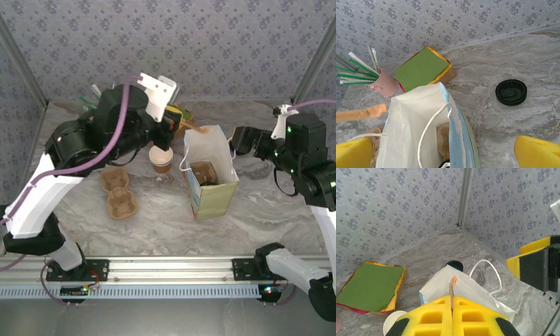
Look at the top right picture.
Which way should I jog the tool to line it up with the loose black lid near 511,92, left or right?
right
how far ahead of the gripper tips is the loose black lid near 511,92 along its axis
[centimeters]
34.5 cm
